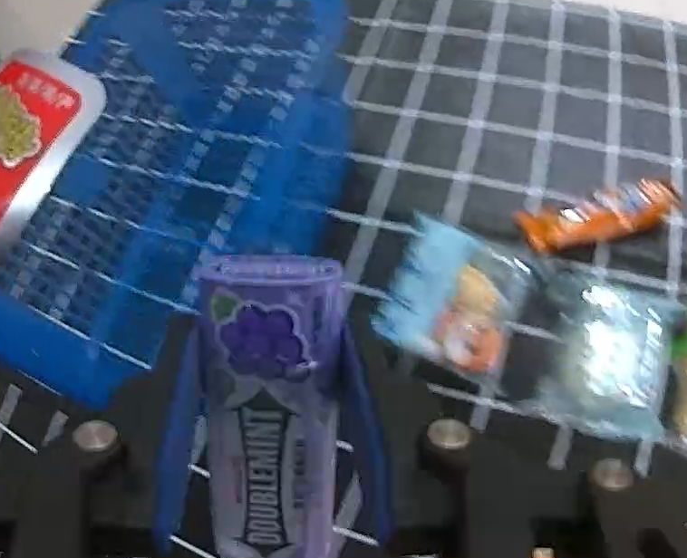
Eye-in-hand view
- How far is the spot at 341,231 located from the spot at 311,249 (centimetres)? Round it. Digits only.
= 2
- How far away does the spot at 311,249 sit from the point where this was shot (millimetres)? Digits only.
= 335
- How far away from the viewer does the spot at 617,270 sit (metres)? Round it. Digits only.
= 0.30
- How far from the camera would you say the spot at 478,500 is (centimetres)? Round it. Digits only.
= 7
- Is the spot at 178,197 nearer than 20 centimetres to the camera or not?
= no
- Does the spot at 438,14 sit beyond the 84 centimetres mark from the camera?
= no
